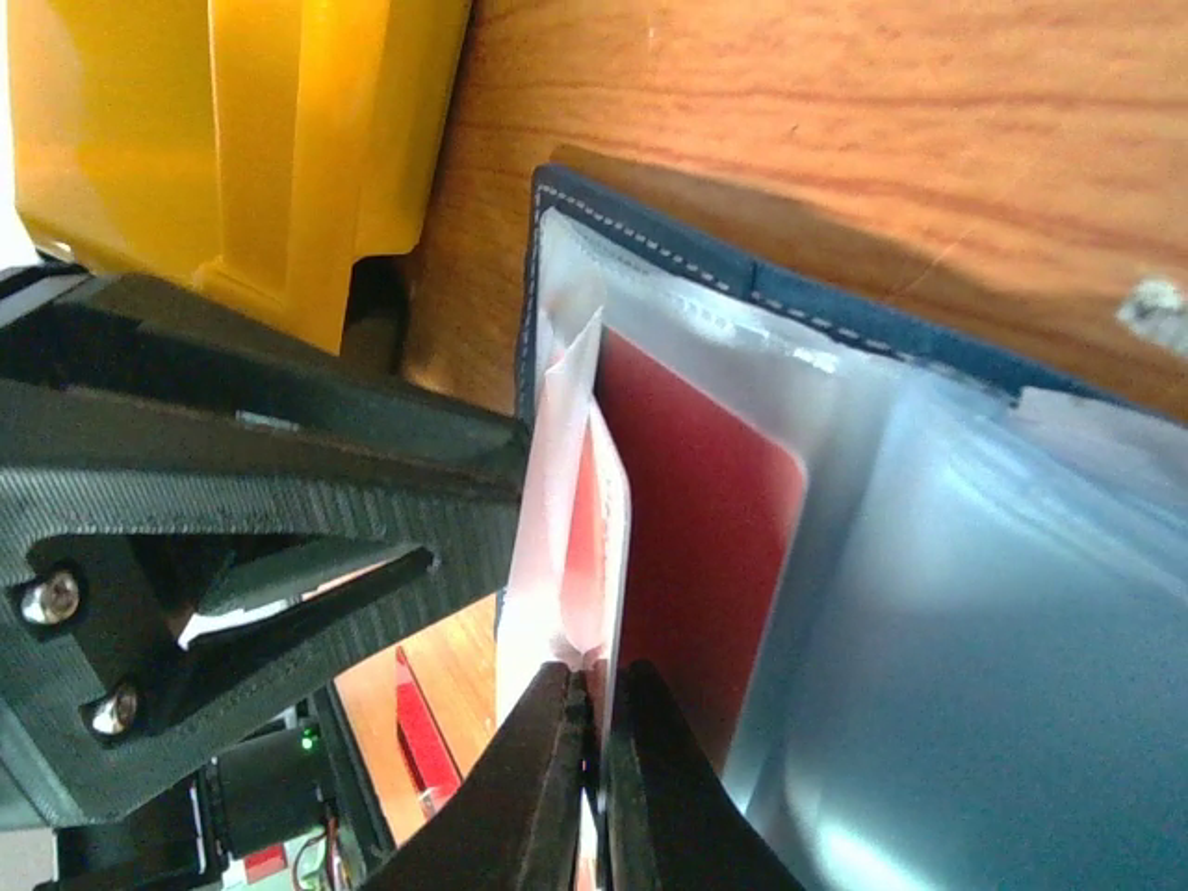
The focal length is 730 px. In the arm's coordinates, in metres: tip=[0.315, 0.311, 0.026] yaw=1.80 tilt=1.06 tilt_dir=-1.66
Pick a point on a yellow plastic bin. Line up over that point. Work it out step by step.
Yellow plastic bin: at (232, 149)
Spot straight below the gripper: (677, 666)
Offset right in the image ~ -0.070 m
Offset up in the image ~ 0.077 m
Image right, in the arm's axes = (cos(yaw), sin(yaw)) = (cos(1.80), sin(1.80)) = (-0.227, 0.974)
Image up, in the arm's axes = (-sin(yaw), cos(yaw)) = (-0.974, -0.227)
Move = offset right * image right + offset up * image up = -0.070 * (-0.227, 0.974) + 0.077 * (-0.974, -0.227) = (-0.059, -0.086) m
New position = tip + move = (0.315, 0.311) + (-0.059, -0.086) = (0.256, 0.225) m
Distance to move = sqrt((-0.059)**2 + (-0.086)**2) = 0.104 m
Already lined up (within 0.02 m)? 0.104 >= 0.02, so no
